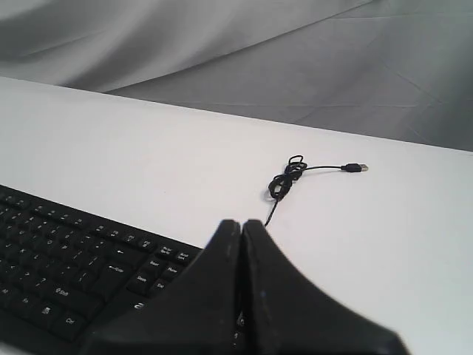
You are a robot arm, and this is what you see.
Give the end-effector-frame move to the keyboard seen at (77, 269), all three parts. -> 144 millimeters to the left, then 134 millimeters down, then 181 millimeters forward
